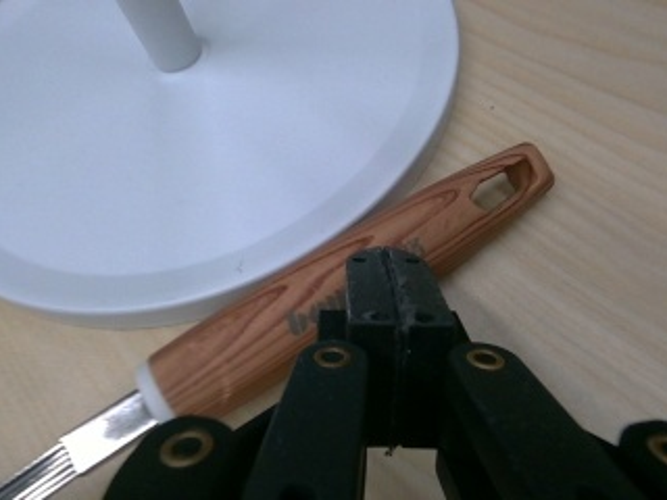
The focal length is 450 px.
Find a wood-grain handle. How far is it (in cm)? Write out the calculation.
Pixel: (226, 361)
Endpoints: (161, 401), (543, 159)
Size in the image = √((543 - 161)² + (401 - 159)²) = 452 px
True size ≈ 12.3 cm
Depth = focal length · true size / size in the image = 450 · 12.3 / 452 = 12.2 cm
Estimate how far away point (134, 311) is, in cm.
12.6
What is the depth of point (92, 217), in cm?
14.4
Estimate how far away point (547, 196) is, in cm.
13.7
